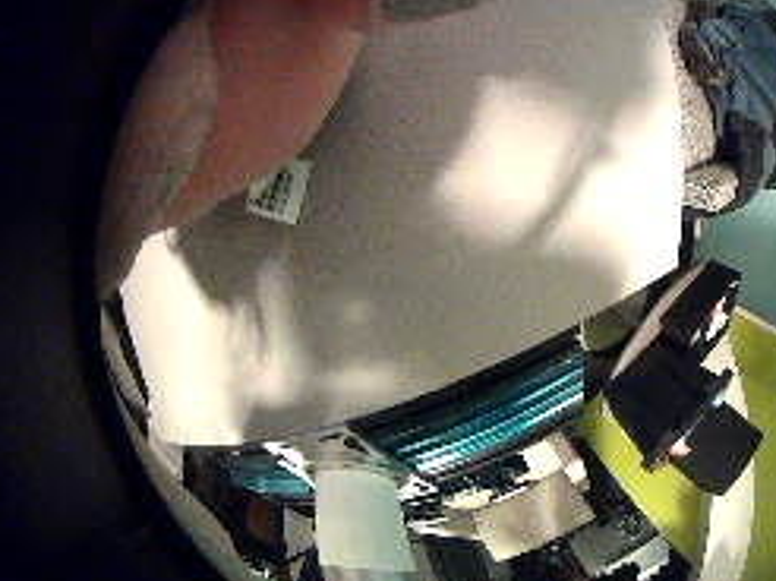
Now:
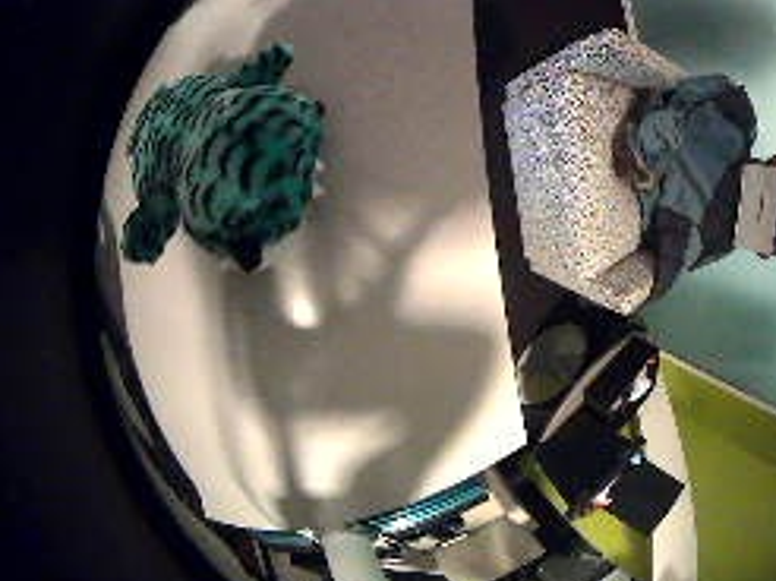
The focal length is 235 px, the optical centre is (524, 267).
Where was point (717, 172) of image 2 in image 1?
out of view
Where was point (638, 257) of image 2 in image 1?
[715, 165]
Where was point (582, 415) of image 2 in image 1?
[658, 348]
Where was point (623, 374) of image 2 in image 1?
[703, 300]
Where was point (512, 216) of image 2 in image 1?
hidden
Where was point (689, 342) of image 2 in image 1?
[753, 293]
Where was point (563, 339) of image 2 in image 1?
hidden
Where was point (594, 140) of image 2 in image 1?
[662, 31]
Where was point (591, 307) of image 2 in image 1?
hidden
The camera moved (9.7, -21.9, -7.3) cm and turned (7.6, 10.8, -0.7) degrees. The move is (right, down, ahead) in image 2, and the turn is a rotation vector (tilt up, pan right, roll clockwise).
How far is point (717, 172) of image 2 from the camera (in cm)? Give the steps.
Same point in image 1: out of view, so can't triangulate
Depth ≈ 68.4 cm
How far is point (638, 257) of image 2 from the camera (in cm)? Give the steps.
Same point in image 1: (715, 165)
Lens distortion: too large to triangulate
Depth ≈ 85.5 cm
